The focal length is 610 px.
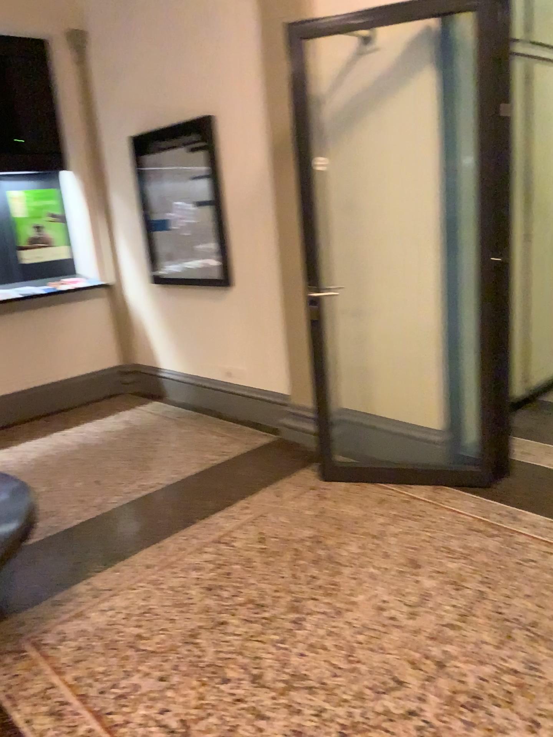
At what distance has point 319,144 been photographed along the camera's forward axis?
345 centimetres

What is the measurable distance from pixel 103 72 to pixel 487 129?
131 inches

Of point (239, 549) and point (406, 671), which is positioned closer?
point (406, 671)

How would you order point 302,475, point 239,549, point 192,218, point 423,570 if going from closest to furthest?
1. point 423,570
2. point 239,549
3. point 302,475
4. point 192,218

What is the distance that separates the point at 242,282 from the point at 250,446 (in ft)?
3.64

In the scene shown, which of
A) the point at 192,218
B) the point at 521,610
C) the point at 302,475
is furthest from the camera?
the point at 192,218

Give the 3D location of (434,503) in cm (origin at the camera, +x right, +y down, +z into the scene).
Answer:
(77, 70, 297)

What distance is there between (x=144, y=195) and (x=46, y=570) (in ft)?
9.83

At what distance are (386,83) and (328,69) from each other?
39 cm

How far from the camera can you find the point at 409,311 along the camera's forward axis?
3.28 m

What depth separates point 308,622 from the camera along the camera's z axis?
7.24ft

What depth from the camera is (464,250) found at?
2.93 meters

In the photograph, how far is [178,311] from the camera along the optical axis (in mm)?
4781

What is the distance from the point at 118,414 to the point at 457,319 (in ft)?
9.29

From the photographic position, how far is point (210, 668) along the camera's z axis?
2.03 metres

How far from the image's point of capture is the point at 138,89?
14.7 feet

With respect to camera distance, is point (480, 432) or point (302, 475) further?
point (302, 475)

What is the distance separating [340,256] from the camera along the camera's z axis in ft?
11.5

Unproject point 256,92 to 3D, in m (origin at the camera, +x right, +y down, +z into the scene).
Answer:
(-0.11, -1.60, 3.65)

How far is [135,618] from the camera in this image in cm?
232

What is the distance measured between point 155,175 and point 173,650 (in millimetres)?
3444

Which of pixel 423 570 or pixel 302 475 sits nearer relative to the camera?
pixel 423 570

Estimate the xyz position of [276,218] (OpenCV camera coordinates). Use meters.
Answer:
(0.01, -0.84, 3.64)
